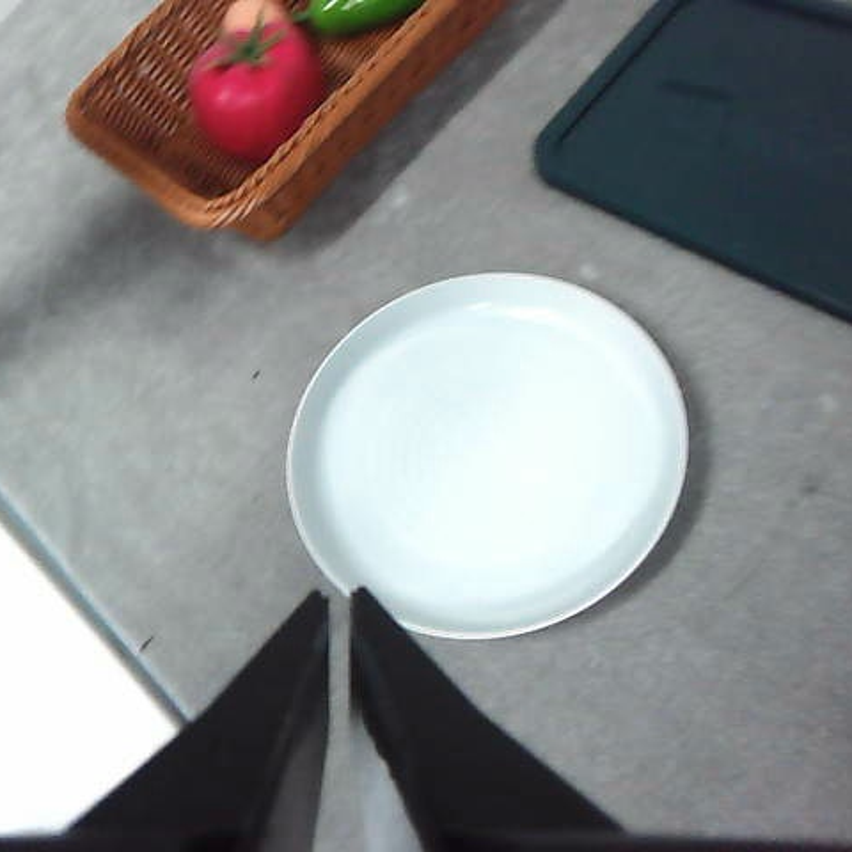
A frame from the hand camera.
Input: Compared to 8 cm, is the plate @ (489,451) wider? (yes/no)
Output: Yes
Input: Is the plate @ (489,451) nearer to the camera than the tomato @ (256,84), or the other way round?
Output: plate
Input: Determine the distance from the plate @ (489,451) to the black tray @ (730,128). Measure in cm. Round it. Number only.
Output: 21
